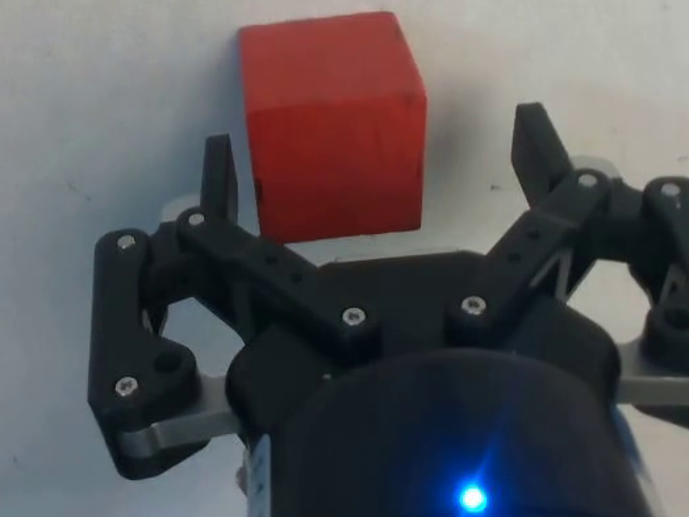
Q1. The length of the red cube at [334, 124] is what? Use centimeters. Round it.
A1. 7

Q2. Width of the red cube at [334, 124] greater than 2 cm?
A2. yes

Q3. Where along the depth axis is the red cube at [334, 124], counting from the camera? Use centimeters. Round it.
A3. 21

